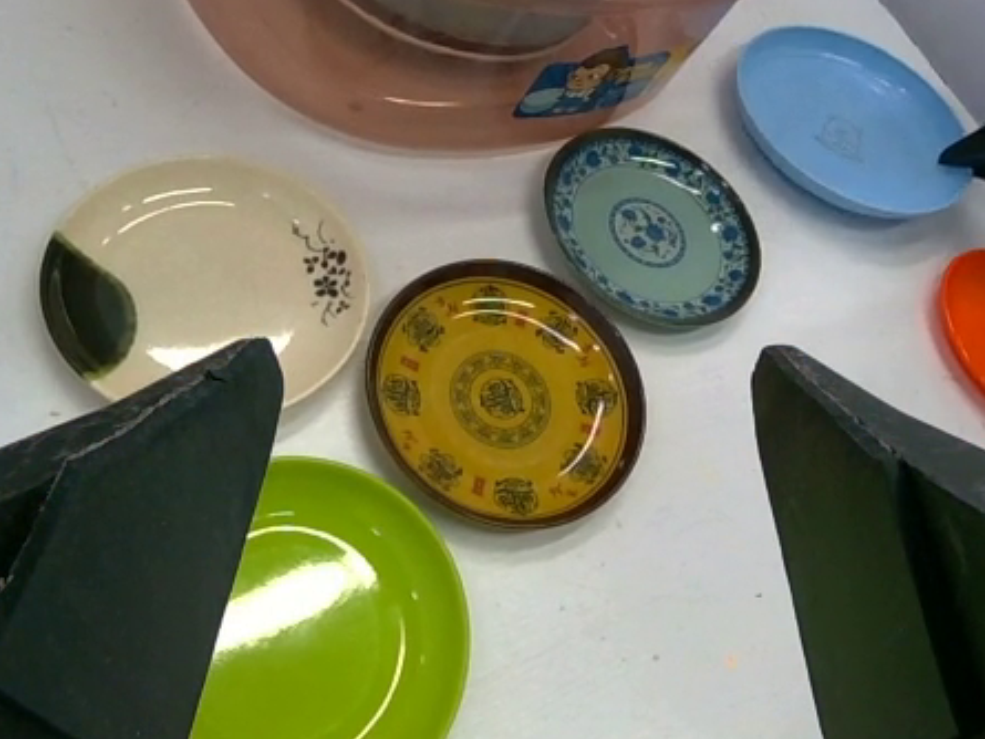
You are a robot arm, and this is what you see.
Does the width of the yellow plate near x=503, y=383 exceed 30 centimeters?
no
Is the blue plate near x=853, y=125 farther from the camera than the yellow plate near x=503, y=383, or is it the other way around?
the blue plate
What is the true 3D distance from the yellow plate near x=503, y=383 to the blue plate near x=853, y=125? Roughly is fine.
0.40 meters
